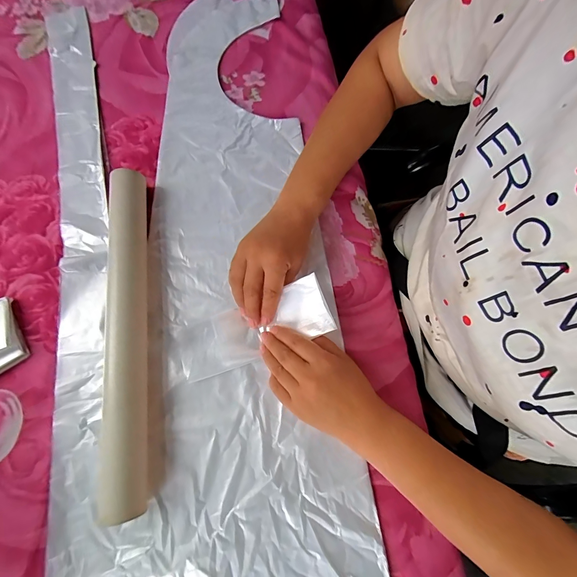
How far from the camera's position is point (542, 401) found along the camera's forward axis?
0.201 meters

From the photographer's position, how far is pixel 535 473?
36.9 cm

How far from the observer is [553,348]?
0.198m

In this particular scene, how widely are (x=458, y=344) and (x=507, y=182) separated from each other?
135mm

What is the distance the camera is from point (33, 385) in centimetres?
32.0

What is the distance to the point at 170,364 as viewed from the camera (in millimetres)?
326

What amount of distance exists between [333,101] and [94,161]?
311 millimetres

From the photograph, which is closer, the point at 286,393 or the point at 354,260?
the point at 286,393

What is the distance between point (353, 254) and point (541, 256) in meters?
0.193

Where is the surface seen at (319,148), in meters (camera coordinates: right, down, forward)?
(0.034, -0.153, 0.332)

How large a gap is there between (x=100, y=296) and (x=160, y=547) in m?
0.259

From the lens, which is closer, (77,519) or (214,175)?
(77,519)

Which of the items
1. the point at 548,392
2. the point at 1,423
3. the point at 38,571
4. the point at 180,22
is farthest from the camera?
the point at 180,22

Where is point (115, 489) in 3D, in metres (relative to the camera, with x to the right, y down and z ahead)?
(-0.151, 0.175, 0.264)

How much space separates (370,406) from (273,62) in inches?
18.95

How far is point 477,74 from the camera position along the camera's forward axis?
23.6 cm

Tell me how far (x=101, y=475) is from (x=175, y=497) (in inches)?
2.85

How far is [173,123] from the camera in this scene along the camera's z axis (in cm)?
41.1

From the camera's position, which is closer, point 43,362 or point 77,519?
point 77,519

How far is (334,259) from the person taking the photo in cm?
36.6

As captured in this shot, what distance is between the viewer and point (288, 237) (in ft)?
1.031

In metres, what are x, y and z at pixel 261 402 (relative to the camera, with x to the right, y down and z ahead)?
(-0.029, 0.120, 0.320)

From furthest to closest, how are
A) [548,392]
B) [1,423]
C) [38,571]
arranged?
1. [1,423]
2. [38,571]
3. [548,392]
